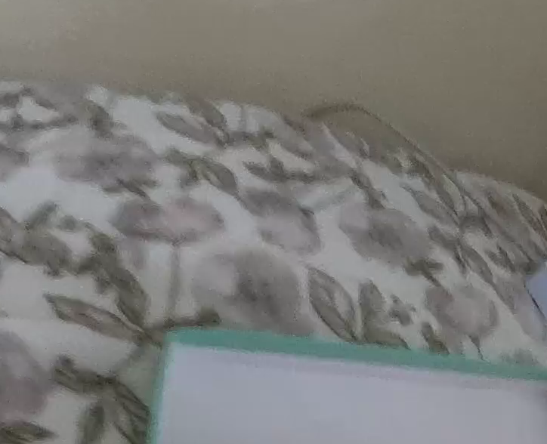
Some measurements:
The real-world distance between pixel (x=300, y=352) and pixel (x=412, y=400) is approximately 3.1 in.
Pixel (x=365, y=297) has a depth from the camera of 11.3 in.
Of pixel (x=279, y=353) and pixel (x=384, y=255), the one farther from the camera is pixel (x=384, y=255).
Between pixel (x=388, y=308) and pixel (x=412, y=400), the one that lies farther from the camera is pixel (x=388, y=308).
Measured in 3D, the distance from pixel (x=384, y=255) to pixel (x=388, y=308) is 1.9 in.
